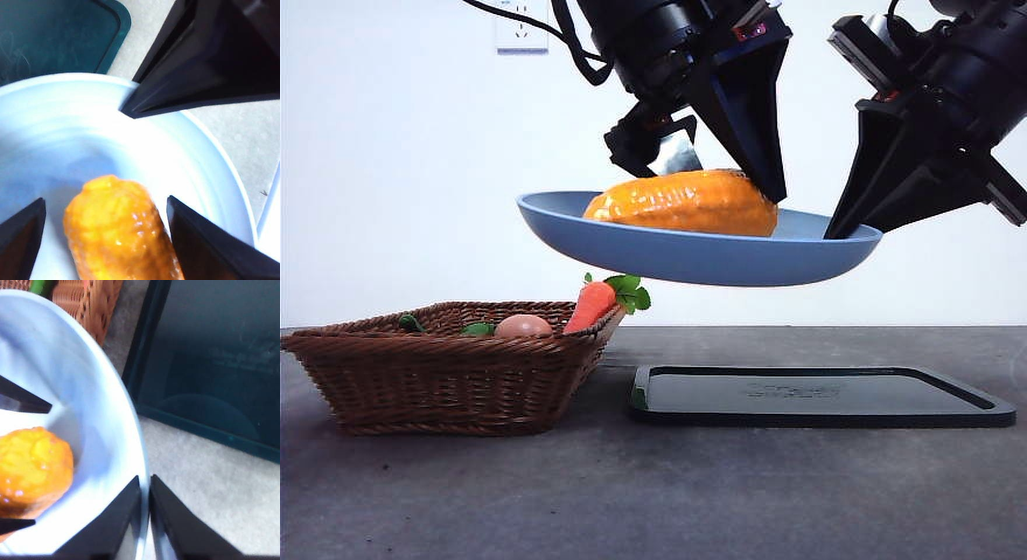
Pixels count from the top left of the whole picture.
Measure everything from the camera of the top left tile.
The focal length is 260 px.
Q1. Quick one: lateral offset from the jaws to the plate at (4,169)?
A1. Left 59 millimetres.

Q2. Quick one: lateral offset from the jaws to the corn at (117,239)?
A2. Right 3 millimetres.

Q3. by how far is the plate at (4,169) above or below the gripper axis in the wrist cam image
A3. Up 3 millimetres.

